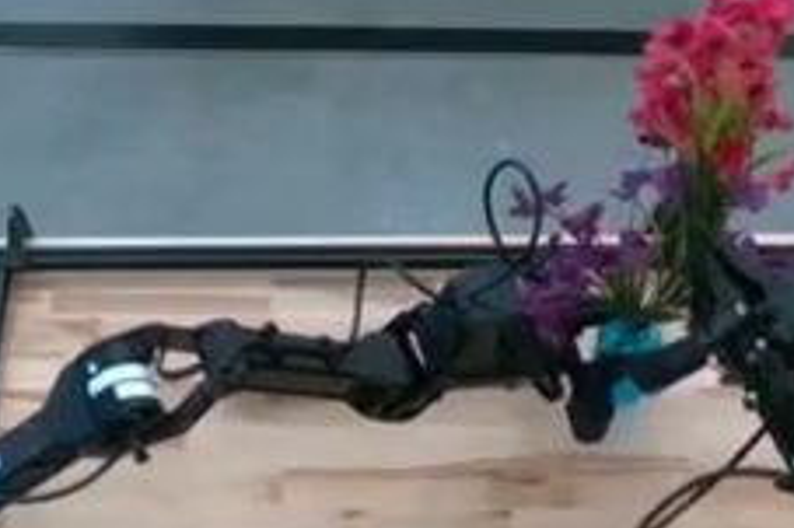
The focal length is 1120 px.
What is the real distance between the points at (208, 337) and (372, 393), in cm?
16.5
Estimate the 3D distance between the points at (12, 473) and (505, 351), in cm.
42.9
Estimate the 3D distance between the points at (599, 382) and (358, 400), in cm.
21.2
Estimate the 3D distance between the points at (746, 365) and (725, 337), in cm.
2.6
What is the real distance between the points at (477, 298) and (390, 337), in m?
0.096
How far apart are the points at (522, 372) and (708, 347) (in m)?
0.239
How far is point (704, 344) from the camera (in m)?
0.790
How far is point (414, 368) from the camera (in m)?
0.972
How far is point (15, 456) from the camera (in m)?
0.870
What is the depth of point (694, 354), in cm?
78.8
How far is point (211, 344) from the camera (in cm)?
84.9
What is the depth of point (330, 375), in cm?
91.1
